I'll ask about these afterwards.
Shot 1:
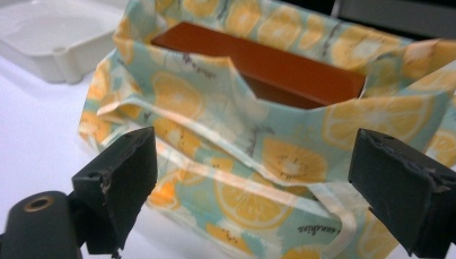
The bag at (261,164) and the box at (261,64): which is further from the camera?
box
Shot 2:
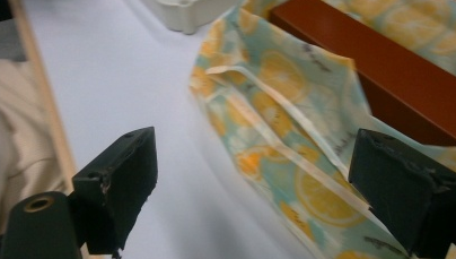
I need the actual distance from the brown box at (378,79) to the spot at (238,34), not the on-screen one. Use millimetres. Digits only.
130
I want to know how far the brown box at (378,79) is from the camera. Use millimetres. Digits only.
175
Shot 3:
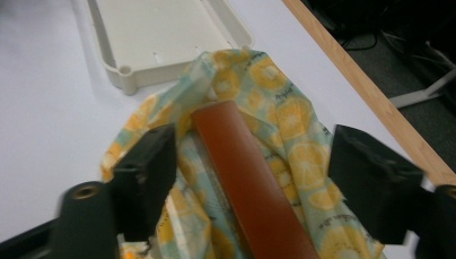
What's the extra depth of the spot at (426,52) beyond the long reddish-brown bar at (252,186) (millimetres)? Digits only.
1589
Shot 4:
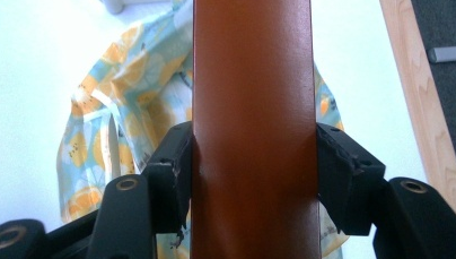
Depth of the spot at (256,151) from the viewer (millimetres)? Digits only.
79
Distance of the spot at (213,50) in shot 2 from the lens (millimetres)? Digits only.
261
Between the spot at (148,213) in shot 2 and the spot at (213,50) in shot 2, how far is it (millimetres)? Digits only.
172
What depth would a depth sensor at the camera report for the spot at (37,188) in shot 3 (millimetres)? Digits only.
234
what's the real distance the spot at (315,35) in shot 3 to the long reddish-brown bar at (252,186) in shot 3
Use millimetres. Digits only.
398
